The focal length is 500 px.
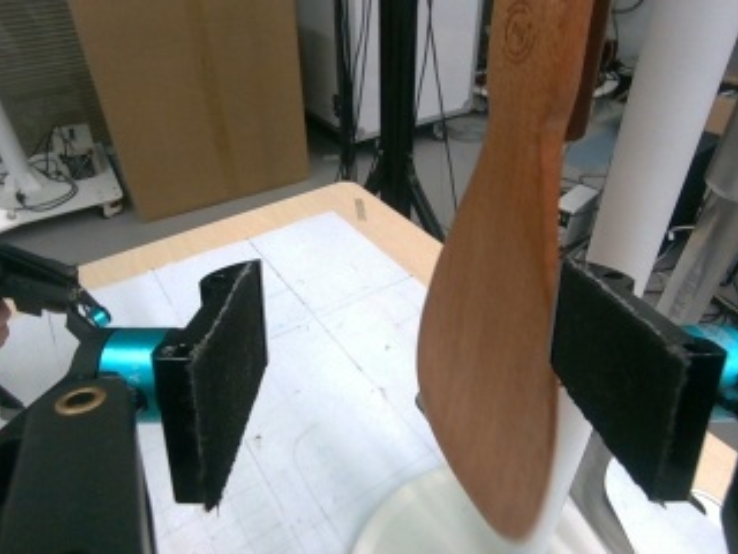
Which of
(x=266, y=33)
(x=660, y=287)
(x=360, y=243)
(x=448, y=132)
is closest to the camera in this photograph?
(x=360, y=243)

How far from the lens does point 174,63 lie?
1724 mm

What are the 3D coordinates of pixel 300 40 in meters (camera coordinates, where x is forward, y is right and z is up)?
(2.346, -0.322, 1.115)

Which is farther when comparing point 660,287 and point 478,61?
point 478,61

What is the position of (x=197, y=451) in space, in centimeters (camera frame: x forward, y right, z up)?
(6.9, -2.4, -2.4)

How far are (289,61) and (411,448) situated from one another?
1.841 metres

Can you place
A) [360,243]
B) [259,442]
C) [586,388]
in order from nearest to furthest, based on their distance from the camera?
1. [586,388]
2. [259,442]
3. [360,243]

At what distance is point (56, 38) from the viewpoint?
209.9 centimetres

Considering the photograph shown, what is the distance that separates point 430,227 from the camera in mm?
1642

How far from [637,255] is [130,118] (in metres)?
1.929

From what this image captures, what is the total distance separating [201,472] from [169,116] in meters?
1.970

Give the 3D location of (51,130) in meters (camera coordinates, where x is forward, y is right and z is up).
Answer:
(2.215, -1.433, 0.662)

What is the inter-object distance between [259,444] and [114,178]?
1991mm

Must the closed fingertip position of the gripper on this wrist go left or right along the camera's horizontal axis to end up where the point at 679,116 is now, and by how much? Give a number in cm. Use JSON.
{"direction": "right", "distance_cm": 7.0}

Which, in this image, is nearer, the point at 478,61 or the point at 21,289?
the point at 21,289

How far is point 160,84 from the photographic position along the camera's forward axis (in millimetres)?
1736

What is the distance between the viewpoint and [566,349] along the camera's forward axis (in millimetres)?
98

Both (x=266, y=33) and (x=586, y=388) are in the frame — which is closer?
(x=586, y=388)

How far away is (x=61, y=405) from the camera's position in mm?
60

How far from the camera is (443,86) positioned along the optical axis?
2497 millimetres

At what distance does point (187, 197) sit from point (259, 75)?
0.555m

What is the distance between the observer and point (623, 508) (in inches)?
14.69

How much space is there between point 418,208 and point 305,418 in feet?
4.183

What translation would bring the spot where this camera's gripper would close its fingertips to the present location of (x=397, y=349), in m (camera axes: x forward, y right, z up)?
(0.396, 0.022, -0.067)

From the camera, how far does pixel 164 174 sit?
75.02 inches

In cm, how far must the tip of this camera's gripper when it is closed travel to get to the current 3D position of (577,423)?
12.1

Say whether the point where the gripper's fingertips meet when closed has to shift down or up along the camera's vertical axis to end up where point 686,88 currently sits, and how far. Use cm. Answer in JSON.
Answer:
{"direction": "up", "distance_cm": 5.1}
